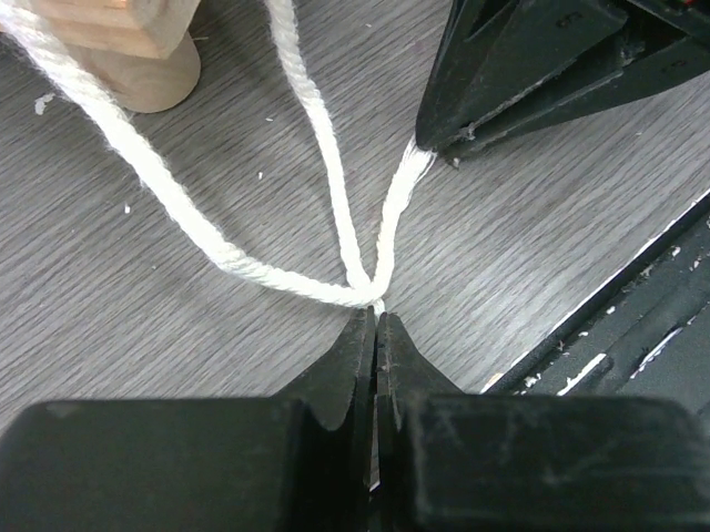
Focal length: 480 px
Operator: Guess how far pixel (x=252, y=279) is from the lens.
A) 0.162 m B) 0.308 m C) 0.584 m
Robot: A)
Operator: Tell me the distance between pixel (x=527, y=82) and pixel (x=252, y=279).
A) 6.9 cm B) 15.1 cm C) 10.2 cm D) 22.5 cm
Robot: C)
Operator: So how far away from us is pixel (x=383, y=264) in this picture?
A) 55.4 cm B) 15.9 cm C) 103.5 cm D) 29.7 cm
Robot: B)
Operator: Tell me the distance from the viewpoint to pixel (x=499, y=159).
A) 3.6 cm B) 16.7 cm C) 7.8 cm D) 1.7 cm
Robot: B)
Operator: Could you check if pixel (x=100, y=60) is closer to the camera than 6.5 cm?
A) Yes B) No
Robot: B)
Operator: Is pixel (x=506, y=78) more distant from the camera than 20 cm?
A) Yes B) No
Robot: B)
